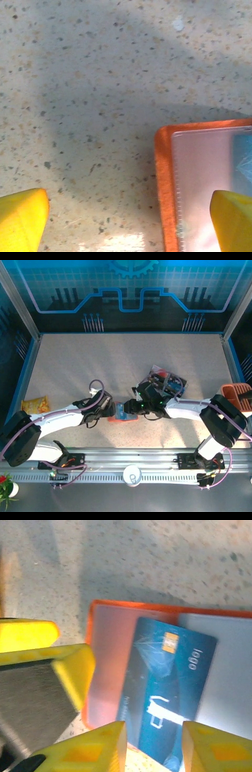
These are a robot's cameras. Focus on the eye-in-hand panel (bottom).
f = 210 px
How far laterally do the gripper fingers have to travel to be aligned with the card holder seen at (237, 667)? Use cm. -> 4 cm right
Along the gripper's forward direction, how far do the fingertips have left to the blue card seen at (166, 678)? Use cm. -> 4 cm
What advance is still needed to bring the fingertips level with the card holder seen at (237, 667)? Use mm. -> 28 mm
